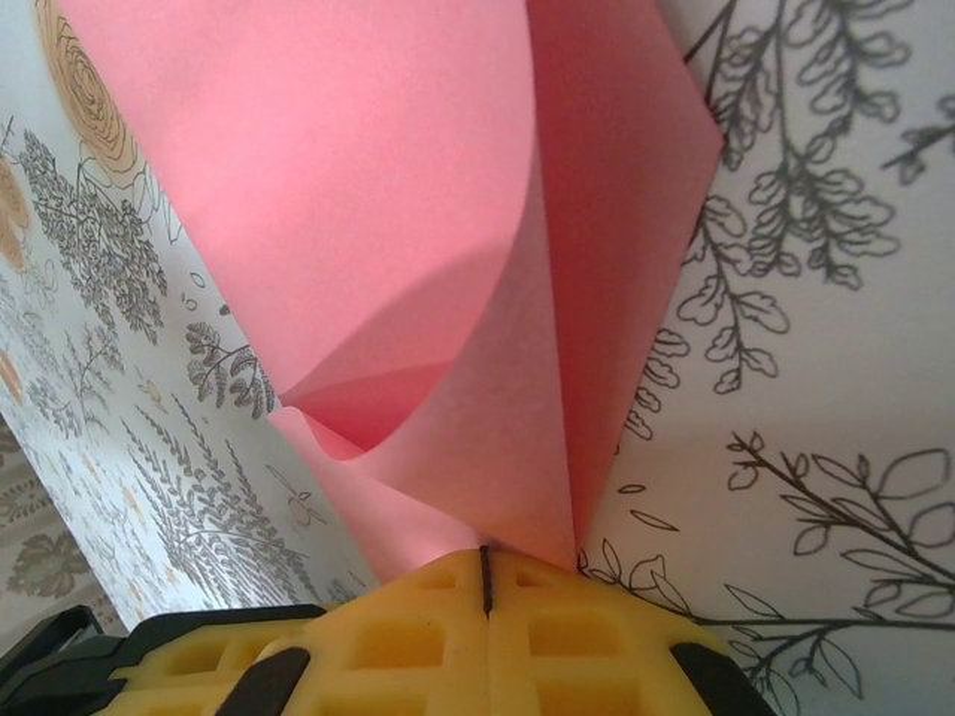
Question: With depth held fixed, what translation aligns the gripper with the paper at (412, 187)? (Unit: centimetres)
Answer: 0.9 cm to the left, 6.1 cm up

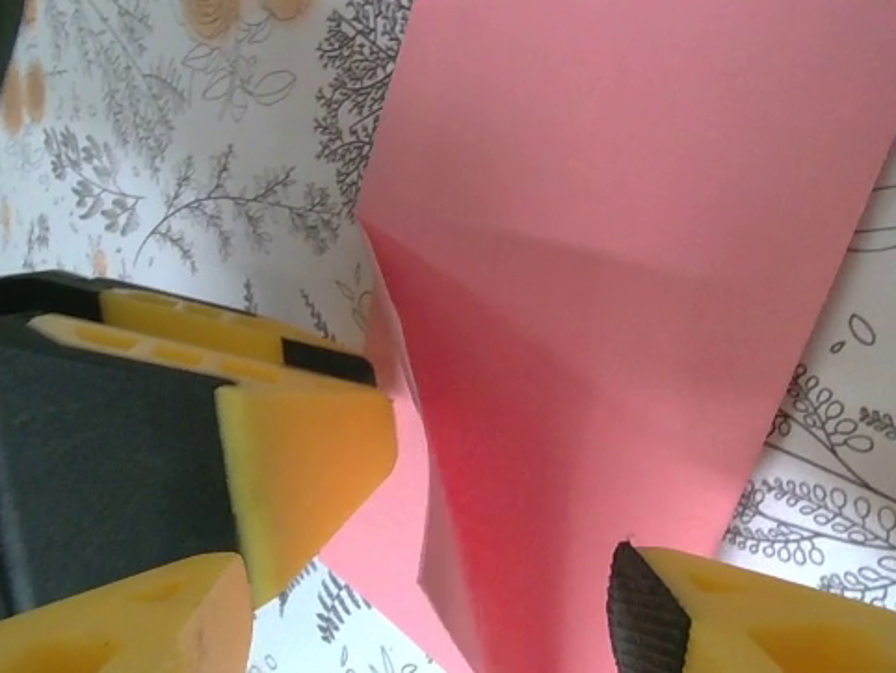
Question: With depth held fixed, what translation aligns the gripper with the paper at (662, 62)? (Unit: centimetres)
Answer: 3.7 cm to the right, 5.8 cm up

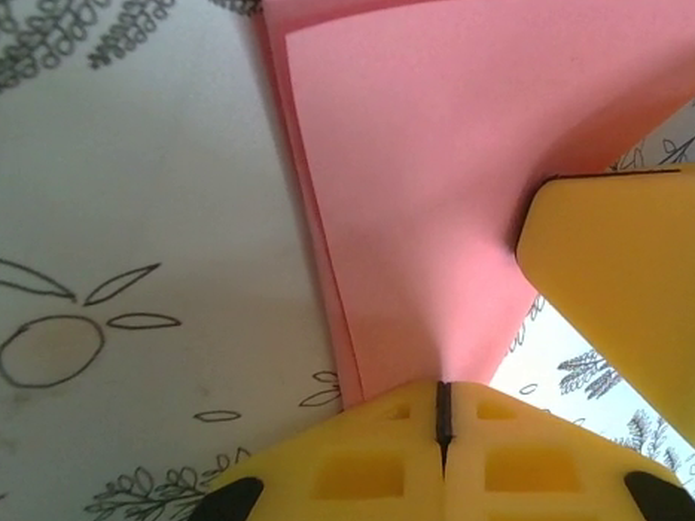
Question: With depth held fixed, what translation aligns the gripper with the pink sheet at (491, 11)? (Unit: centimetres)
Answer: 0.6 cm to the right, 6.1 cm up

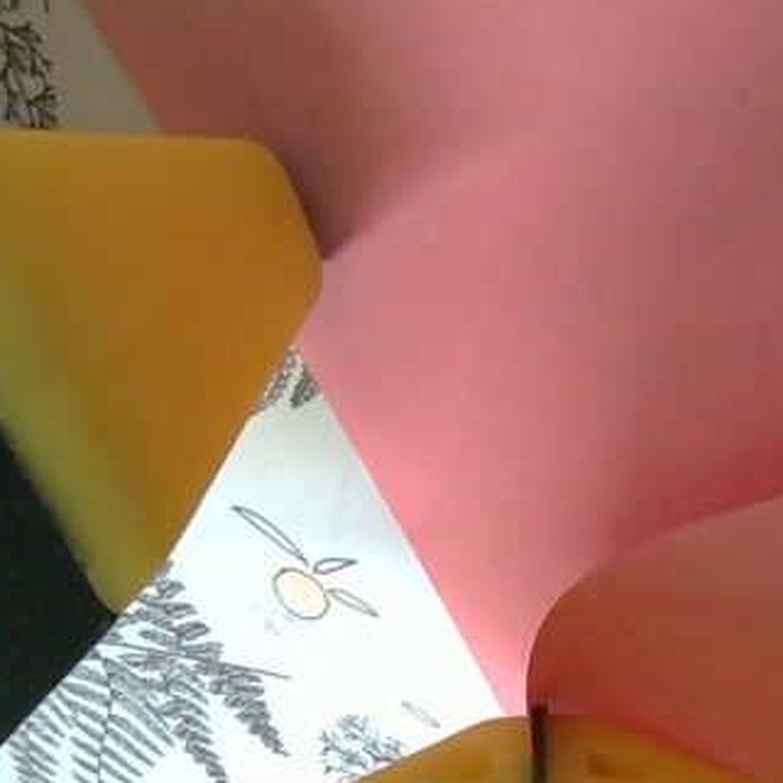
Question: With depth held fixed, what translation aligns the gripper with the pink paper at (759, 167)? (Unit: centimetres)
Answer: 1.7 cm to the right, 5.7 cm up

